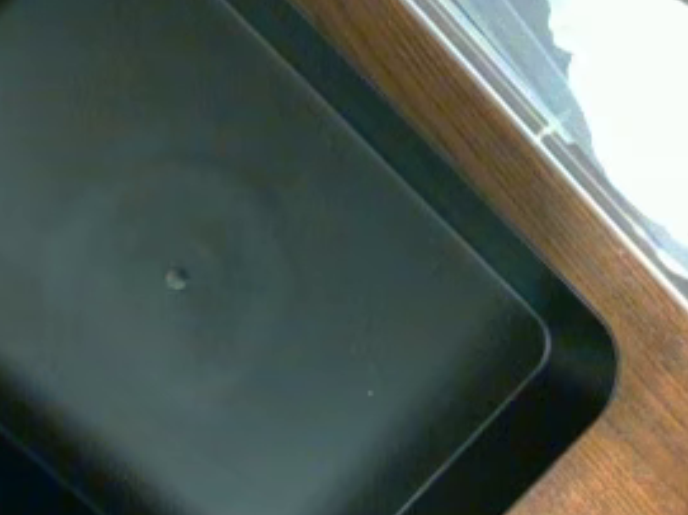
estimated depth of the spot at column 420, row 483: 321 mm
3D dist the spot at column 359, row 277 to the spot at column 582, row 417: 94 mm
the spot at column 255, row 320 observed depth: 306 mm
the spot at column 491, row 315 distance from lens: 316 mm
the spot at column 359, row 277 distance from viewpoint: 308 mm
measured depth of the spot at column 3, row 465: 293 mm
